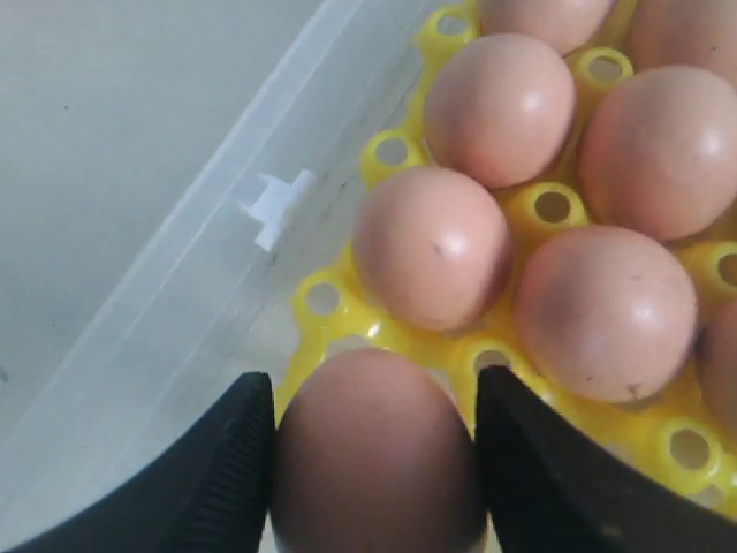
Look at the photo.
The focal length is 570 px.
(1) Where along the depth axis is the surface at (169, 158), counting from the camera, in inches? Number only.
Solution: 8.9
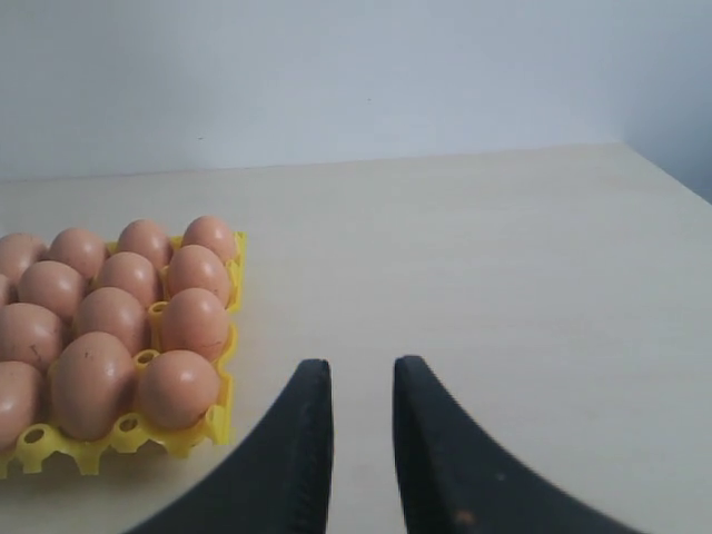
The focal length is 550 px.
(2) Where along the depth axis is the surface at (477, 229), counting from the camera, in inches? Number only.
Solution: 21.7
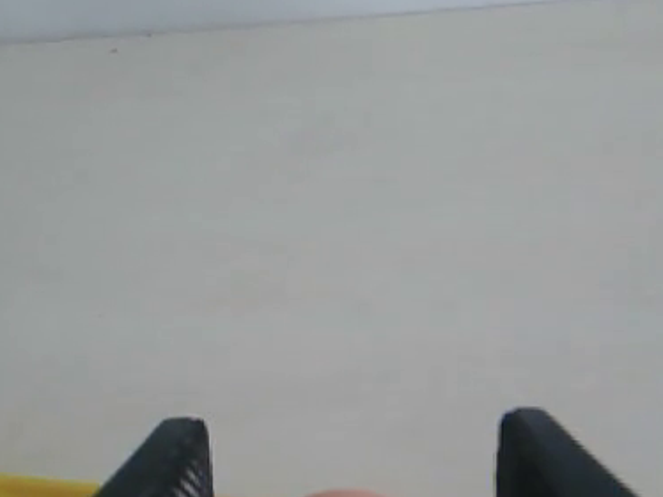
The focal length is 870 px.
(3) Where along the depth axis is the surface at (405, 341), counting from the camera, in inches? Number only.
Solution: 10.0
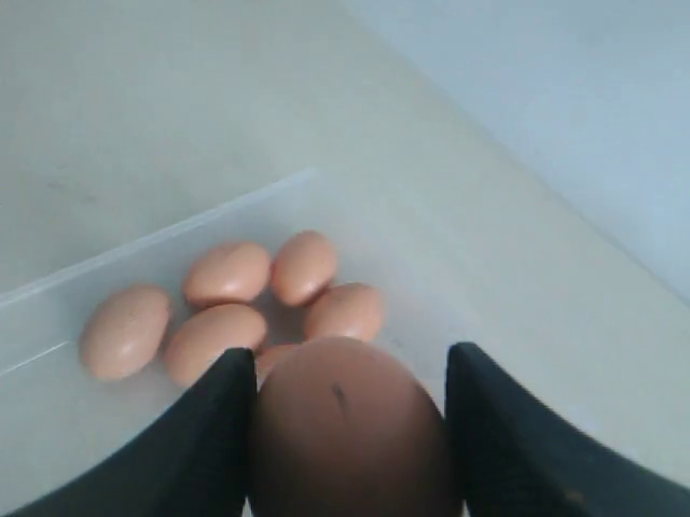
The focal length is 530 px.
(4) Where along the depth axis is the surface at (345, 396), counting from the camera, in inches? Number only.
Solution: 3.7
